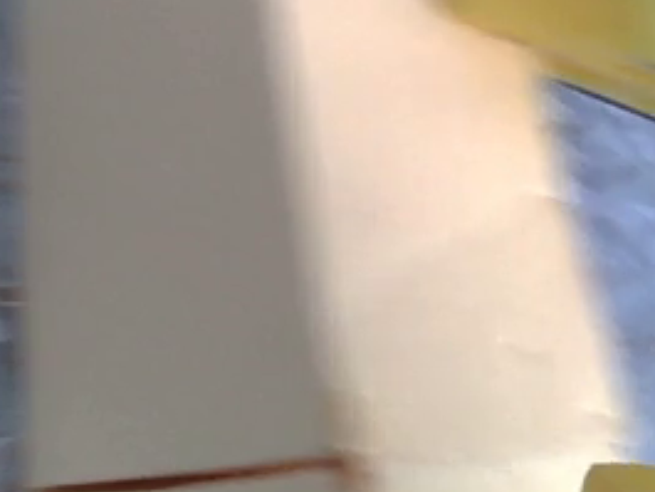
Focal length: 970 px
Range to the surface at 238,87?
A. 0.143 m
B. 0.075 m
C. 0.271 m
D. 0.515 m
A. 0.143 m
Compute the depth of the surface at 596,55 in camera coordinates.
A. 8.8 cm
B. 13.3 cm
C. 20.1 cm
B. 13.3 cm
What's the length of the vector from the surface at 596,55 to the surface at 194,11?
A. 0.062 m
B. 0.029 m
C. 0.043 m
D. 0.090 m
A. 0.062 m
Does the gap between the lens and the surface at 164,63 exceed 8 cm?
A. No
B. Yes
B. Yes
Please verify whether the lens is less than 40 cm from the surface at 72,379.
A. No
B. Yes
B. Yes
